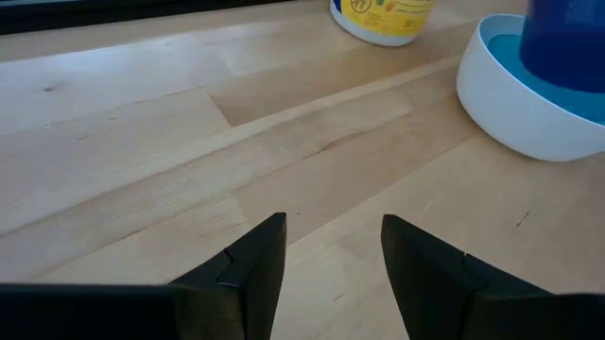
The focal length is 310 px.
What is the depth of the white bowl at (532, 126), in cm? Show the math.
True size ≈ 12.5 cm
Opposite edges: (473, 35), (566, 159)
Apparent size = √((566 − 473)² + (159 − 35)²) = 155 px
Depth = focal length × true size / apparent size = 310 × 12.5 / 155 = 25.0 cm
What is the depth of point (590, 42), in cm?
22.2
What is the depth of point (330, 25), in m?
0.318
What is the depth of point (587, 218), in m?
0.237
